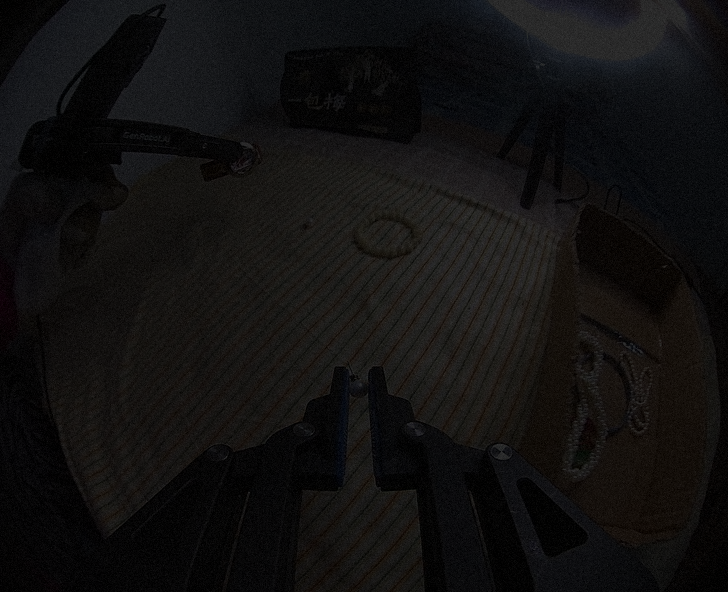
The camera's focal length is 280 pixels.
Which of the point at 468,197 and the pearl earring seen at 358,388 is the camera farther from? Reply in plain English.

Out of the point at 468,197 and the pearl earring seen at 358,388, the one further from the camera is the point at 468,197.

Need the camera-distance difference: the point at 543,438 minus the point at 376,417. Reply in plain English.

The distance from the camera to the point at 543,438 exceeds that to the point at 376,417 by 2.1 centimetres.

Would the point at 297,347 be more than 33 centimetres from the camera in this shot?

no

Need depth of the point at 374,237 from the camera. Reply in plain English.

The camera sees the point at 374,237 at a depth of 24.7 centimetres.

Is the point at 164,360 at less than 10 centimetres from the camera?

no

